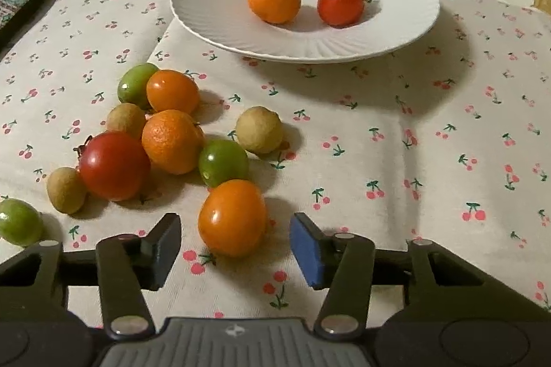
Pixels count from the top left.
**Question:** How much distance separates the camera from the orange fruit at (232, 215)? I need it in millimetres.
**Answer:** 138 millimetres

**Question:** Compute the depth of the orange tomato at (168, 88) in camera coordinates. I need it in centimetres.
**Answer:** 21.9 centimetres

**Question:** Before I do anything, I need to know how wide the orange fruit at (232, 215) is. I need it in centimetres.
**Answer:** 2.8 centimetres

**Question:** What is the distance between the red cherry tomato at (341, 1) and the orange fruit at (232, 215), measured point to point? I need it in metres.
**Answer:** 0.191 metres

